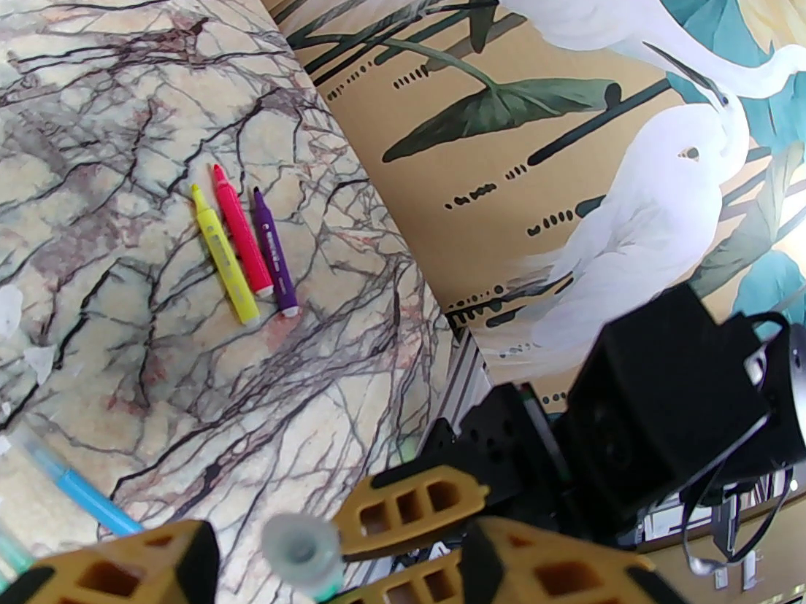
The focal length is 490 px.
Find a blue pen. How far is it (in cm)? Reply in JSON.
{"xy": [71, 484], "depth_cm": 21.7}
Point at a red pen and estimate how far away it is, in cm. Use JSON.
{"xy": [259, 279], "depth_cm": 39.2}
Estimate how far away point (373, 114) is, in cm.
66.6
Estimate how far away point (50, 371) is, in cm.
24.0
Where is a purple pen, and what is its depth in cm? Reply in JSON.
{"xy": [266, 232], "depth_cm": 42.3}
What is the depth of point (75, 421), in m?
0.24
